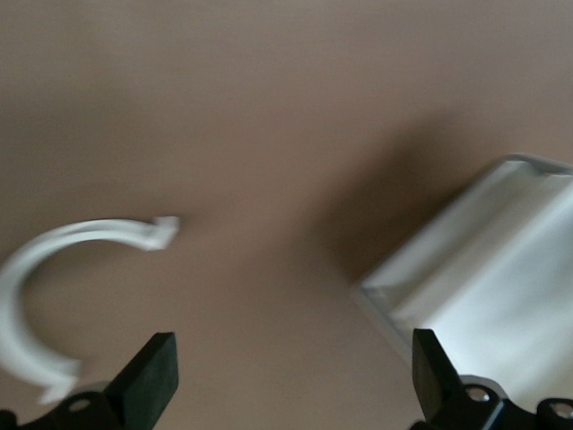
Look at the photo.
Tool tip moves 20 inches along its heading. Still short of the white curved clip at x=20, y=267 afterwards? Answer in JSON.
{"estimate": false}
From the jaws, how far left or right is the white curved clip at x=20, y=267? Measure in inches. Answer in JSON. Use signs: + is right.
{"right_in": -9.9}
